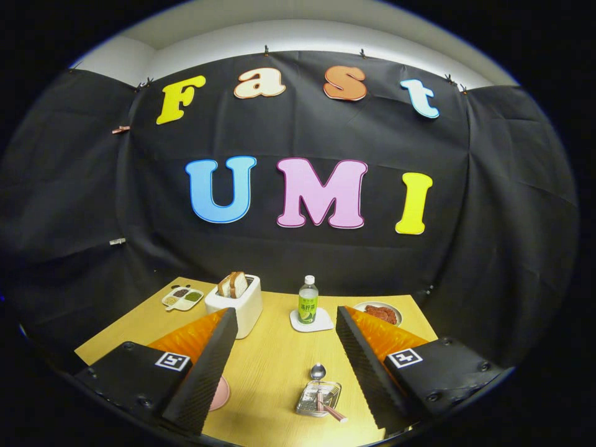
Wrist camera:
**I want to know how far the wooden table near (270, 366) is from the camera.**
It's 407 millimeters away.

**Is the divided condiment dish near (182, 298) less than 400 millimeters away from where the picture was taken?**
no

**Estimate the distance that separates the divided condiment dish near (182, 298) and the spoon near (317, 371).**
Straight line: 626 millimeters.

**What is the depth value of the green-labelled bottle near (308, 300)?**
Maybe 580 millimeters.

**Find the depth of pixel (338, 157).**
Roughly 725 millimeters from the viewpoint.

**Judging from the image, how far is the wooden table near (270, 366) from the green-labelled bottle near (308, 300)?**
I'd say 259 millimeters.

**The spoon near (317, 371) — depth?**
That's 366 millimeters.

